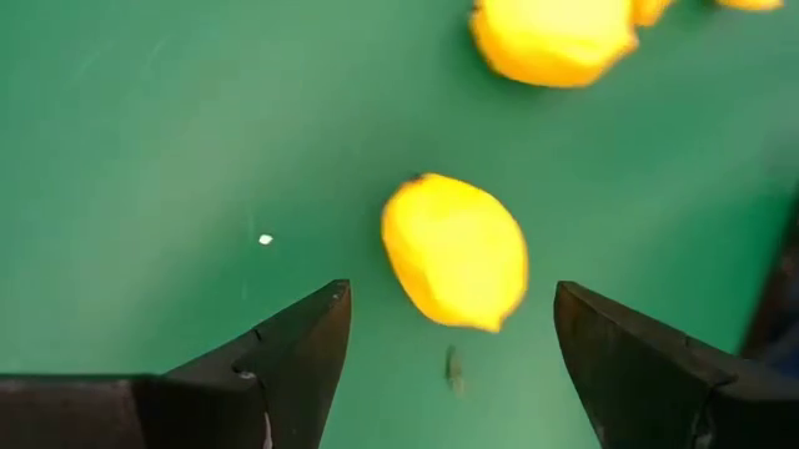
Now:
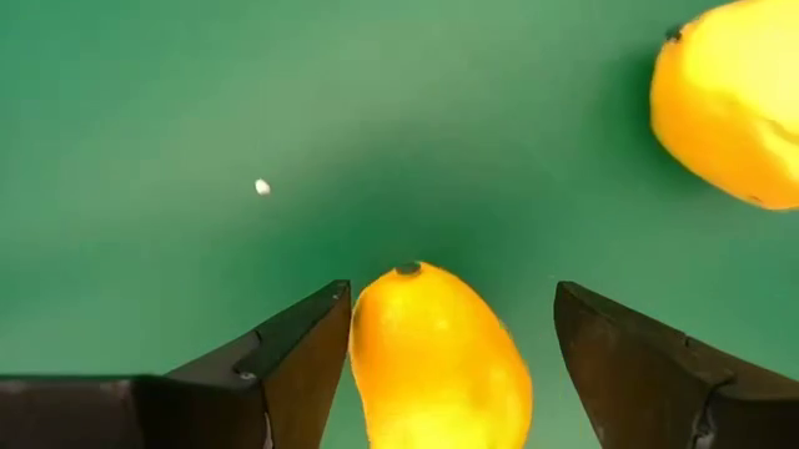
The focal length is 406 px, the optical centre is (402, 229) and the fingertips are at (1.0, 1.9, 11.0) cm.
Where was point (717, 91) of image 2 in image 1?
[519, 32]
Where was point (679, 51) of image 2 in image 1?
[484, 15]
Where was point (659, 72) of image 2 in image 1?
[479, 32]
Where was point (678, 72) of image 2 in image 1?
[490, 28]
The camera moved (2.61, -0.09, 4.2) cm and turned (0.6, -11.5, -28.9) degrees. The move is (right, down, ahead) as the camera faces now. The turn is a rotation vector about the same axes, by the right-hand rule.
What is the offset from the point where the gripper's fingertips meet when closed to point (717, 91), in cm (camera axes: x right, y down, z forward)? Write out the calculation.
Same point in image 1: (519, 32)
Lens distortion: small
With the camera's turn undone = (519, 32) rotated by (-0.6, 11.5, 28.9) degrees = (702, 127)
Disparity in y = 127 - 91 = 36 px
Pixels from centre = 127 - 229 = -102 px
Depth = (focal length * move down - pixels from centre * move ahead) / disparity = (406 * (-0.09) - (-102) * 4.2) / 36 = (-36.54 - (-428.4)) / 36 = 391.86 / 36 = 10.9 cm
Right of the camera: about 8.6 cm
Down from the camera: about -3.8 cm
Offset = (right, down, depth) - fingertips = (8.6, -3.8, 10.9) - (1.0, 1.9, 11.0) = (7.6, -5.7, -0.1) cm
Is that point where the fingertips would close? no
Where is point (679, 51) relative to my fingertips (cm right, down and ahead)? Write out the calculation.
Same point in image 1: (484, 15)
Lens distortion: small
With the camera's turn undone = (484, 15) rotated by (-0.6, 11.5, 28.9) degrees = (673, 94)
Disparity in y = 94 - 51 = 43 px
Pixels from centre = 94 - 229 = -135 px
Depth = (focal length * move down - pixels from centre * move ahead) / disparity = (406 * (-0.09) - (-135) * 4.2) / 43 = (-36.54 - (-567)) / 43 = 530.46 / 43 = 12.3 cm
Right of the camera: about 8.5 cm
Down from the camera: about -5.5 cm
Offset = (right, down, depth) - fingertips = (8.5, -5.5, 12.3) - (1.0, 1.9, 11.0) = (7.5, -7.4, 1.3) cm
Is that point where the fingertips would close? no
